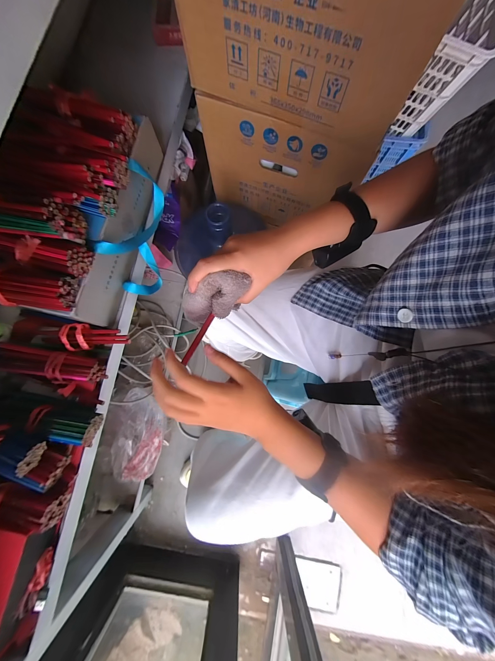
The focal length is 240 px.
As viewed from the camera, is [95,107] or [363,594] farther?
[363,594]

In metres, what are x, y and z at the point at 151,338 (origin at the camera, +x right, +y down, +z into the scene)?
(-0.325, 0.021, 0.809)

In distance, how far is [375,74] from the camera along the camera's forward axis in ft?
1.01

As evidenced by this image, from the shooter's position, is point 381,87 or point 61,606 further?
point 61,606

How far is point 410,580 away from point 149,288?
0.54 metres

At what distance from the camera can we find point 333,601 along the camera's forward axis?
0.82 m

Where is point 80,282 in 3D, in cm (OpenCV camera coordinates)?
(-25.9, -7.6, 36.8)

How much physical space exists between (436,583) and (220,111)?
70.7 centimetres

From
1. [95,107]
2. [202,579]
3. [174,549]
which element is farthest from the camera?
[174,549]

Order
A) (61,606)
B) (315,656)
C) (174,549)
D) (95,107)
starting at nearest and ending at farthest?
(95,107) < (61,606) < (315,656) < (174,549)

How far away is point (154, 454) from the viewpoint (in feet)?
2.38

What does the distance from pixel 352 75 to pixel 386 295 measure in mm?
324

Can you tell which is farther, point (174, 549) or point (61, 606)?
point (174, 549)

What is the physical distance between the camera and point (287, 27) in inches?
11.59

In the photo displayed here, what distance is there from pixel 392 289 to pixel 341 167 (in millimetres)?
358

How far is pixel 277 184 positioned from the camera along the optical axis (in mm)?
555

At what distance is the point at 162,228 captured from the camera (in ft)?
2.02

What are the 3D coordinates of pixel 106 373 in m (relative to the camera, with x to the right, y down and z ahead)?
(-0.256, 0.074, 0.437)

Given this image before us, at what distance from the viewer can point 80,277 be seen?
1.189 ft

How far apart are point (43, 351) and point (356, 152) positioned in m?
0.66

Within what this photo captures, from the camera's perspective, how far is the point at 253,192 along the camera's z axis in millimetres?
608

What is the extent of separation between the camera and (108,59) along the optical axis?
601mm

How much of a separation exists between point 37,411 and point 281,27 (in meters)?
0.67
